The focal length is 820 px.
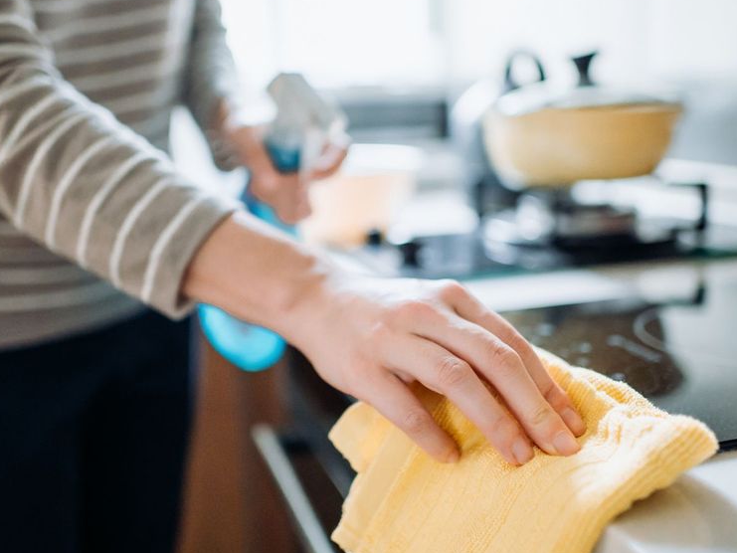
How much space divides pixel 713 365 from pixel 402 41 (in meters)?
1.06

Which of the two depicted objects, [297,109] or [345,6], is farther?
[345,6]

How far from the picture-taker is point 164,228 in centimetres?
44

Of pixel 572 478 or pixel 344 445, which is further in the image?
pixel 344 445

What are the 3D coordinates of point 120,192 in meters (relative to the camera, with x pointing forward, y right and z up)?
(0.45, -0.14, 0.05)

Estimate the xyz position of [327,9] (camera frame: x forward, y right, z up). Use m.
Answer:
(1.40, -0.07, 0.46)

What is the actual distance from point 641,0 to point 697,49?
167 mm

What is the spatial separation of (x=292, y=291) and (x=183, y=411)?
18.3 inches

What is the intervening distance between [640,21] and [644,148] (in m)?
0.55

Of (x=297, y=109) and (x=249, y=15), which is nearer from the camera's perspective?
(x=297, y=109)

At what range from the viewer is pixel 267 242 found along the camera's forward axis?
442mm

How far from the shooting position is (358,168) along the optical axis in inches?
40.6

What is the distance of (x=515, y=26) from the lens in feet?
4.87

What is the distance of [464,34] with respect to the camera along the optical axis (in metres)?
1.50

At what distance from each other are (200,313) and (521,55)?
51cm

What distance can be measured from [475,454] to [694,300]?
405 millimetres

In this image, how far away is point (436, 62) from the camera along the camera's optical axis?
4.93ft

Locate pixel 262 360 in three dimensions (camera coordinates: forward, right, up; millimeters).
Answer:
(737, -95, -75)

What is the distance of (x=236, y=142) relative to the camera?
808mm

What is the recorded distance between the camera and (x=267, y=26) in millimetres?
1384

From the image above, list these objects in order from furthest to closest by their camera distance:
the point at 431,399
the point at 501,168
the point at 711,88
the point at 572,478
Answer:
the point at 711,88 > the point at 501,168 > the point at 431,399 > the point at 572,478

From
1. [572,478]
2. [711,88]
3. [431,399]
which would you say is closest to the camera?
[572,478]

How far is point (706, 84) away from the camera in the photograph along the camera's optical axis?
113 cm
